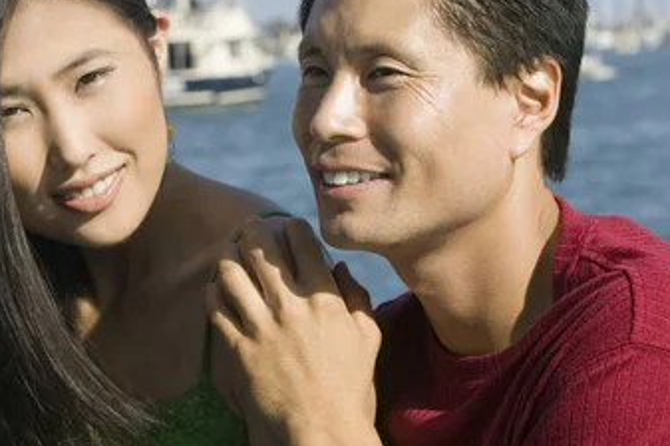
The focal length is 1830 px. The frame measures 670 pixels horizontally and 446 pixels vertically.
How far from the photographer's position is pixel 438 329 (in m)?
2.51

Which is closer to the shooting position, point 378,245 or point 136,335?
point 378,245

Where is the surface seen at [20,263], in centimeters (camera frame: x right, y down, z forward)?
(-45, 6, 266)

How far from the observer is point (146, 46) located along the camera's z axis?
2753mm

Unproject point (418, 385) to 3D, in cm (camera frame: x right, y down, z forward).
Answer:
(12, 23, 256)

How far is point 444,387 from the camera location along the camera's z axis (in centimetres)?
249

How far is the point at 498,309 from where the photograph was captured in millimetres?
2426

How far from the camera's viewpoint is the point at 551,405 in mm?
2160

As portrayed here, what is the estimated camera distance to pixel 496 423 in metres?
2.33

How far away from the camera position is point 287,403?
237cm

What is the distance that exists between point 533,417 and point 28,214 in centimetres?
86

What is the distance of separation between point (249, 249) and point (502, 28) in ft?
1.54

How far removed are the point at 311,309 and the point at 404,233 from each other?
166mm

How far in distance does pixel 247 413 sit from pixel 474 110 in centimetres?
58

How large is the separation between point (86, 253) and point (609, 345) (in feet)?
3.61

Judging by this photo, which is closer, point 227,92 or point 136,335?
point 136,335

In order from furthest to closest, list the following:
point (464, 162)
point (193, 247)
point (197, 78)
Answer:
point (197, 78)
point (193, 247)
point (464, 162)

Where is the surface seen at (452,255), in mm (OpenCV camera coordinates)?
(155, 43, 2423)

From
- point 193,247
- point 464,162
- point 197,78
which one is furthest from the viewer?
point 197,78

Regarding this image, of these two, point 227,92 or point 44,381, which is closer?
point 44,381

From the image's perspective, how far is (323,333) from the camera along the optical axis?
94.3 inches

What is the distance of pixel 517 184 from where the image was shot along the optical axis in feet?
7.99

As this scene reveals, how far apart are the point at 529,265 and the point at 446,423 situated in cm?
24
